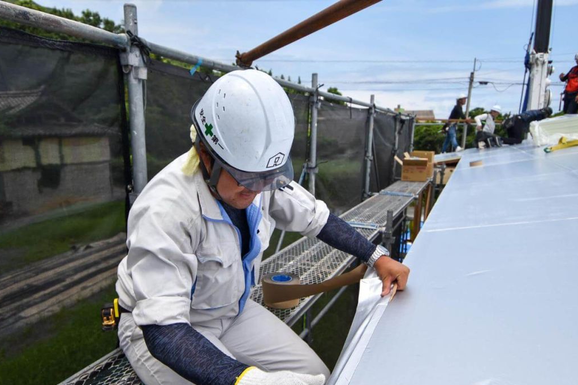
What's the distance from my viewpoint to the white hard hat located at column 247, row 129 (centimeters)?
107.1 centimeters
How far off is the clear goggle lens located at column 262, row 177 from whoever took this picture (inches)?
44.3 inches
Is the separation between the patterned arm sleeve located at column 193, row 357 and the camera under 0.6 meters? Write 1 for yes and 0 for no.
0
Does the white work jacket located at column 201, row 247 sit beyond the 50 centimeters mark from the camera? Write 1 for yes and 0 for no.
1
